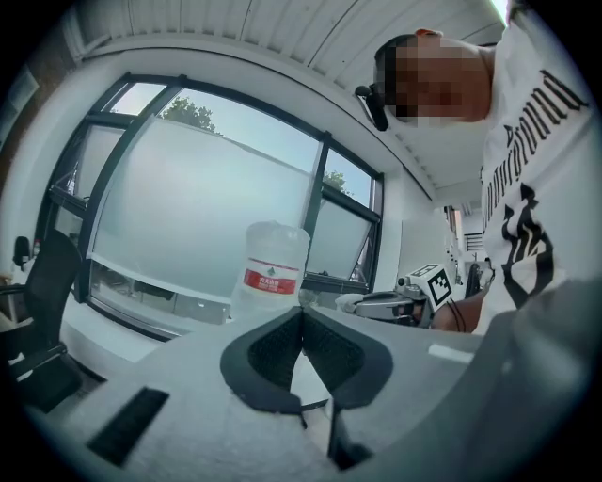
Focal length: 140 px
What distance separates the point at (324,236) from the point at (218,125), in metres? Number only.
1.42
Say how far the point at (358,225) is from the point at (229,284). Use metres. Number only.
1.41
How much farther into the scene does the point at (358,225) lie than the point at (229,284), in metres? Number only.
0.62
how much farther is the point at (376,188) compared to the point at (324,236)
Use metres. Number only.
0.35
